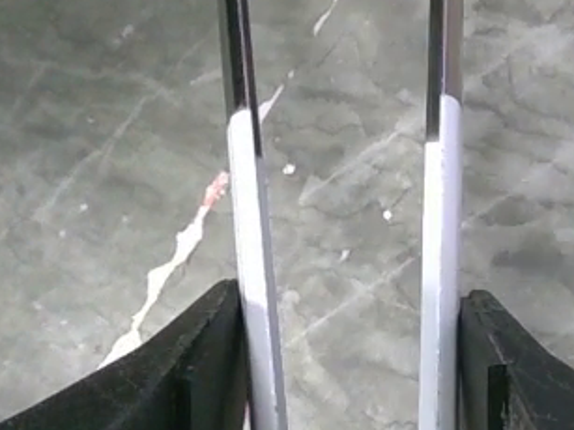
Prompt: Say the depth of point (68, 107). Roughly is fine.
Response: 238 millimeters

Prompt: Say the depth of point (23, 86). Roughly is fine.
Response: 244 millimeters

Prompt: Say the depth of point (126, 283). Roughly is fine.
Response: 226 millimeters

